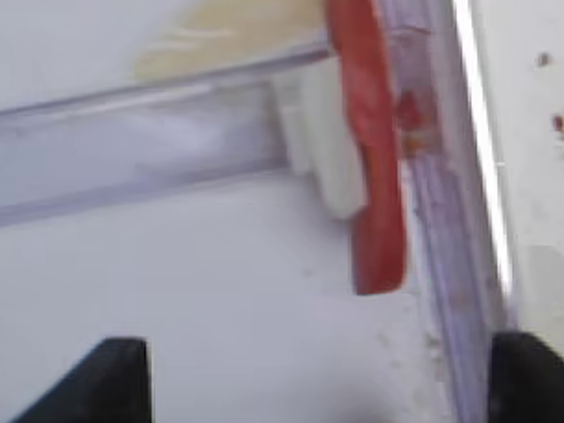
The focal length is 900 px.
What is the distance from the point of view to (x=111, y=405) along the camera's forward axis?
10.1 centimetres

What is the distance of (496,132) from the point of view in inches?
10.71

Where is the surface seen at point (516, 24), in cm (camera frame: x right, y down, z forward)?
(6.9, -5.5, 26.4)

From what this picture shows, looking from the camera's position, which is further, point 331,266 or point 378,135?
point 331,266

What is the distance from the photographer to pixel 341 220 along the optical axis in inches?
11.09

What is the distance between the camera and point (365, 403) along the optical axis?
0.300 m

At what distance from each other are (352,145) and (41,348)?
0.130m

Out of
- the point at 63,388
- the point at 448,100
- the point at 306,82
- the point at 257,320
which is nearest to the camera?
the point at 63,388

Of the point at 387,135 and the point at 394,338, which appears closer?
the point at 387,135

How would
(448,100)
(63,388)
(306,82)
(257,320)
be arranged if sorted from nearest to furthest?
(63,388) < (306,82) < (448,100) < (257,320)

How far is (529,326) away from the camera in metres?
0.291

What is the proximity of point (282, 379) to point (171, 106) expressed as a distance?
0.096m

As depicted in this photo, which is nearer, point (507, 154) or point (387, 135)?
point (387, 135)

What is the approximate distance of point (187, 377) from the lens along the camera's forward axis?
29.7 centimetres

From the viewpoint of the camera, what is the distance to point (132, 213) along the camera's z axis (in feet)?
0.920

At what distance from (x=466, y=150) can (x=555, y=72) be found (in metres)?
0.035

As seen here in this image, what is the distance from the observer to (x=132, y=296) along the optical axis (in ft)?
0.946

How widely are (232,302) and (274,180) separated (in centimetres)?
4.2

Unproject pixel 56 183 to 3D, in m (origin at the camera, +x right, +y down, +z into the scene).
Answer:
(-0.068, -0.008, 0.278)

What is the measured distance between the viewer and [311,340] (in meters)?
0.293

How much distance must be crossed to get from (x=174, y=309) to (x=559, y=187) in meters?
0.127

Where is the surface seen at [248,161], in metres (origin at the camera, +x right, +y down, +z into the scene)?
(-0.010, -0.015, 0.276)

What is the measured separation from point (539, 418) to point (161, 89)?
194mm
